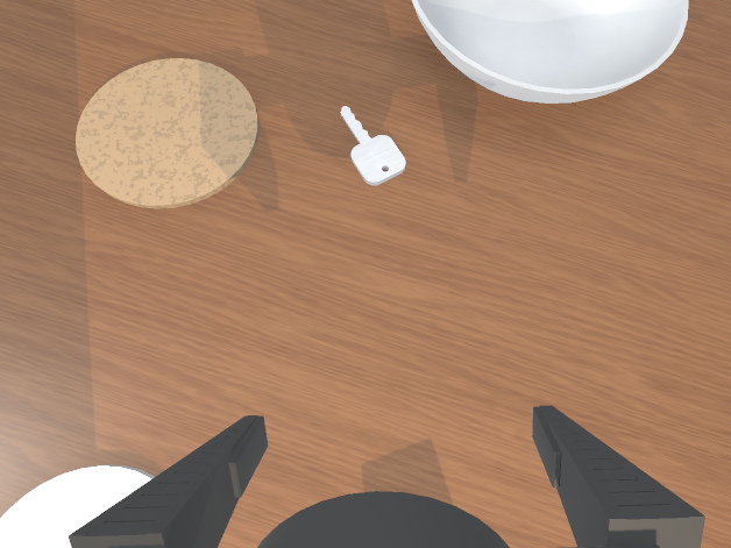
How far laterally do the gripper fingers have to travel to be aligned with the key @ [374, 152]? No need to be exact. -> Left: 2 centimeters
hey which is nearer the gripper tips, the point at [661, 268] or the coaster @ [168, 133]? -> The point at [661, 268]
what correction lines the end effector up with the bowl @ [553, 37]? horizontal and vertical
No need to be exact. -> Right: 10 centimeters, up: 16 centimeters
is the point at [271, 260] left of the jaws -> Yes
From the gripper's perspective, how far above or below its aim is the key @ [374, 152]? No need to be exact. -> Up: 9 centimeters
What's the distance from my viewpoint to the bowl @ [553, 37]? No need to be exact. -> 28 centimeters
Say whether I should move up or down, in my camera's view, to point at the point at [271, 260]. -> Up
